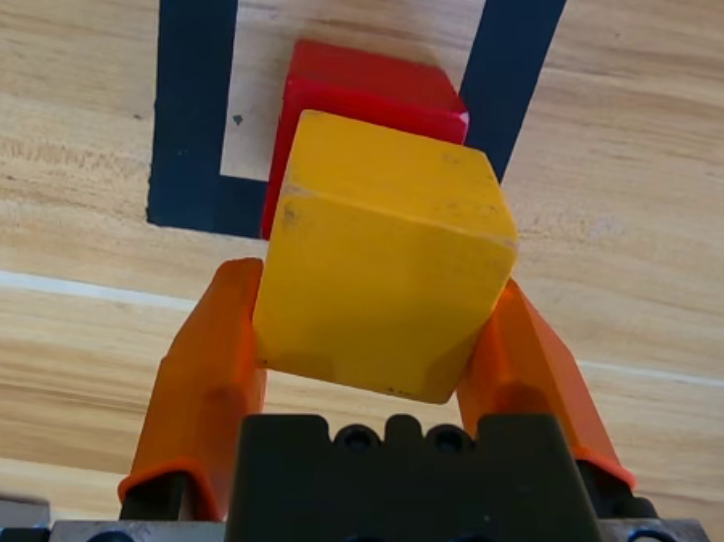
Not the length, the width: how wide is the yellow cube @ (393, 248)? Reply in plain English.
Looks like 0.042 m.
